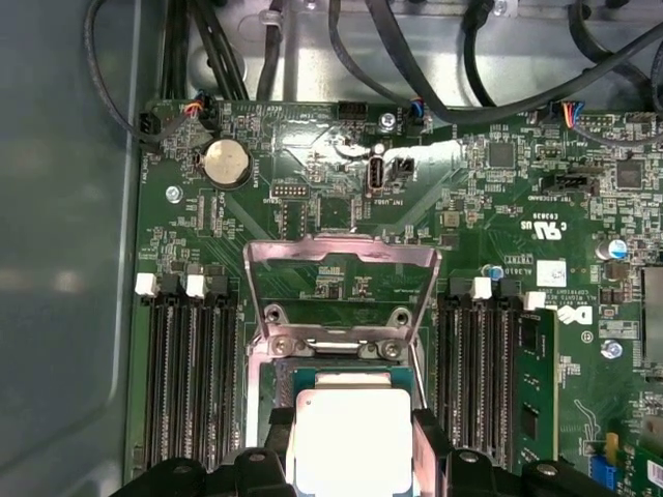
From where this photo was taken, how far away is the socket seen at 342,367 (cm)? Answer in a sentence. The camera sees the socket seen at 342,367 at a depth of 15.7 centimeters.
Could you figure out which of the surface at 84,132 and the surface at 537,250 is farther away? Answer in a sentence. Seen from the camera, of the surface at 84,132 and the surface at 537,250 the further one is the surface at 537,250.
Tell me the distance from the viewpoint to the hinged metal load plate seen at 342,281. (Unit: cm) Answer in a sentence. The depth of the hinged metal load plate seen at 342,281 is 18.1 centimeters.
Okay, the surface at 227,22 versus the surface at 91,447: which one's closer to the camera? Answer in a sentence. Between the surface at 227,22 and the surface at 91,447, the one more in the foreground is the surface at 91,447.
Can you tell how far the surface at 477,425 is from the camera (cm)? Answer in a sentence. Along the camera's viewing axis, the surface at 477,425 is 17.4 centimeters out.
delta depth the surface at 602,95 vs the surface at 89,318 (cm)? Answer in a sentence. The extra depth of the surface at 602,95 over the surface at 89,318 is 4.3 centimeters.
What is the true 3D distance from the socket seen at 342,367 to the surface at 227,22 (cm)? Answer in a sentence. A string stretched from the socket seen at 342,367 to the surface at 227,22 would measure 17.6 centimeters.
